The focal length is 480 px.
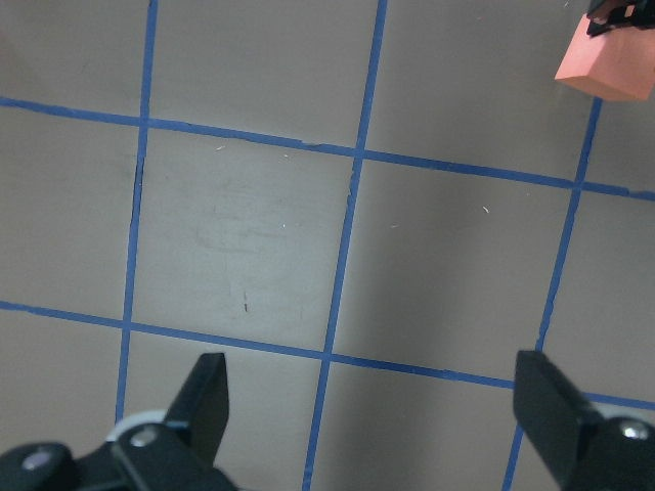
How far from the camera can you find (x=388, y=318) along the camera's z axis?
21.75 inches

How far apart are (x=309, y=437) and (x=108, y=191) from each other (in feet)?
1.222

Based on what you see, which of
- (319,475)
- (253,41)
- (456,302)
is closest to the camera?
(253,41)

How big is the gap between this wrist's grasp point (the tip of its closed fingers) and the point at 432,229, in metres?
0.390

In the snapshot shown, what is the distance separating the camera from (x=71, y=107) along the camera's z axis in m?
0.528

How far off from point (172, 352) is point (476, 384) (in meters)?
0.361

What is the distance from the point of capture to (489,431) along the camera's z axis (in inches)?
22.47

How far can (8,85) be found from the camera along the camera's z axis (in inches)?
20.72

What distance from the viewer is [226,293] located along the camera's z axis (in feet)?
1.822

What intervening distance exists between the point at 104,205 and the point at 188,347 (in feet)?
0.625

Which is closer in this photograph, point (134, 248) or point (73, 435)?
point (134, 248)

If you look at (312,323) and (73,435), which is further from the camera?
(73,435)

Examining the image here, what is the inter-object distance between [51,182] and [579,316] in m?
0.619

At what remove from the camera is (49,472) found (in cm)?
8.8

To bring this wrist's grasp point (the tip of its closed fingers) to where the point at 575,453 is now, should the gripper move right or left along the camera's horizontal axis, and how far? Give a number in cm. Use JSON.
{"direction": "right", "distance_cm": 3.9}

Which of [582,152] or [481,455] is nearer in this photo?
[582,152]

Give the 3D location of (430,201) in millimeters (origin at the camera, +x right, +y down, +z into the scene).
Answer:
(104, -47, 528)

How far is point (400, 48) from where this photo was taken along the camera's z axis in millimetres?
503

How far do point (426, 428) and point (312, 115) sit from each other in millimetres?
388

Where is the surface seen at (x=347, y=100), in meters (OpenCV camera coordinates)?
(0.012, -0.154, 0.514)

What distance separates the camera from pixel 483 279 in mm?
540

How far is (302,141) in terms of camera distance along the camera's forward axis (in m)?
0.523

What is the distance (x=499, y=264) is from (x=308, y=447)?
31.7cm

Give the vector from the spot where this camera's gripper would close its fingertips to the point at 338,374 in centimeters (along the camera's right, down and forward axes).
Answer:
(-0.9, 11.6, 40.7)

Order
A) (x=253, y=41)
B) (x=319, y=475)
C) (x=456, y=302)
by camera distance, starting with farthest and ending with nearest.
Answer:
(x=319, y=475) → (x=456, y=302) → (x=253, y=41)

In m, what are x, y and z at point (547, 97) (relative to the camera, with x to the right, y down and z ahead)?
(0.223, -0.155, 0.505)

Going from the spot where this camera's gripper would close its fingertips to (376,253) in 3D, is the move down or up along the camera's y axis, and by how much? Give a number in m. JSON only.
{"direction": "up", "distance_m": 0.028}
